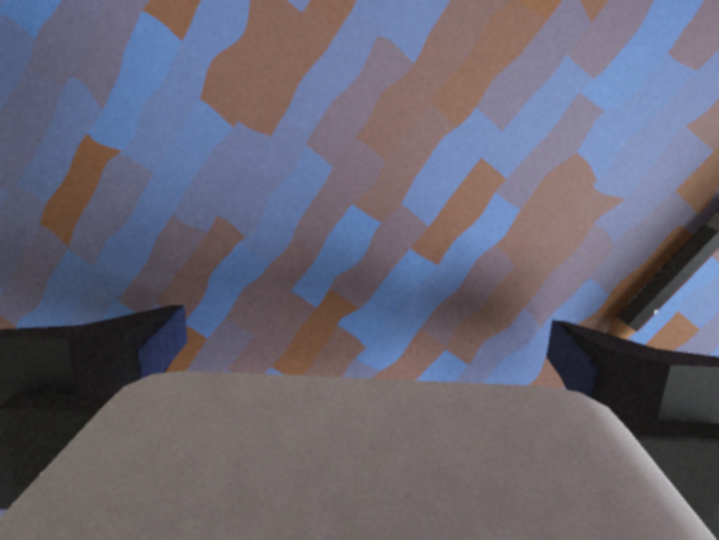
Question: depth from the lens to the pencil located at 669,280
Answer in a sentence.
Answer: Its depth is about 14.2cm.

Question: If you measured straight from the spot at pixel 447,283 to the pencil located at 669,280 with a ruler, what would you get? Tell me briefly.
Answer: Somewhere around 6.3cm.

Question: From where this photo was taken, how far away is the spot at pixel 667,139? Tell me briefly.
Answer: Roughly 13.5cm.

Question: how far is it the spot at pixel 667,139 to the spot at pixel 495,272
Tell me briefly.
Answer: Straight line: 5.8cm.

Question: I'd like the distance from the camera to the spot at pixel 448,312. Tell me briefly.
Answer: Roughly 15.3cm from the viewpoint.

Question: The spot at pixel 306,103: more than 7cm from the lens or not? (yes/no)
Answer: Yes

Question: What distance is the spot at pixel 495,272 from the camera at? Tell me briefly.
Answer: 14.8cm.

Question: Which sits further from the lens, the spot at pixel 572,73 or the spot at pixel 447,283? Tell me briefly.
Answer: The spot at pixel 447,283, by depth.

